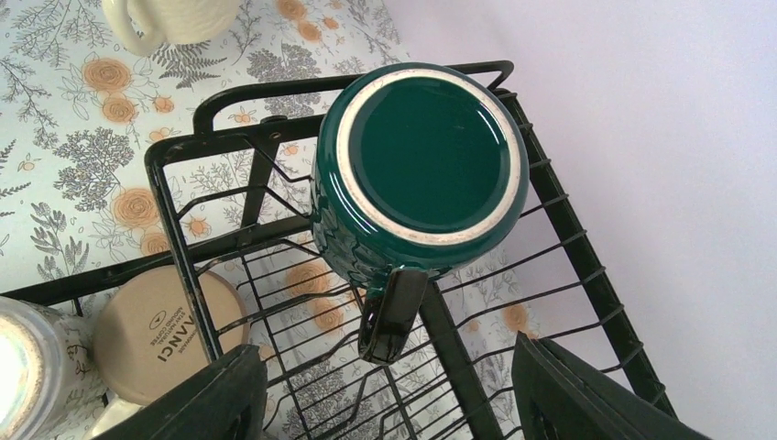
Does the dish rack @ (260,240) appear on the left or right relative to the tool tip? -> left
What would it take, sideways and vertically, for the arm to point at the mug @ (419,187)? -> right 0.7 cm; up 2.3 cm
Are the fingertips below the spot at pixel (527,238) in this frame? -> yes
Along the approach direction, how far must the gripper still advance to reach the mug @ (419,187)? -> around 6.0 cm
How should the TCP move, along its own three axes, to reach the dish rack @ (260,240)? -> left 12.4 cm; down 9.2 cm; forward 23.4 cm
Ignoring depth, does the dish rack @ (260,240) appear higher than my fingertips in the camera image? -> yes
